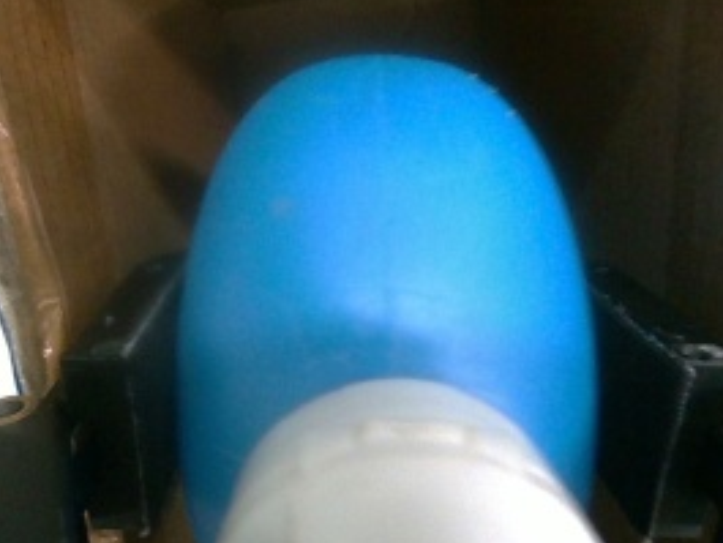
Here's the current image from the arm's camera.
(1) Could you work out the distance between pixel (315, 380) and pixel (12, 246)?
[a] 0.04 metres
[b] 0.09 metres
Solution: a
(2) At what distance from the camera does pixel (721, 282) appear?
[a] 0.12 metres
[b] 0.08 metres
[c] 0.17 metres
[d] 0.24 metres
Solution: b
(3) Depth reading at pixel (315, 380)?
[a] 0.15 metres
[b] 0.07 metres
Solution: b
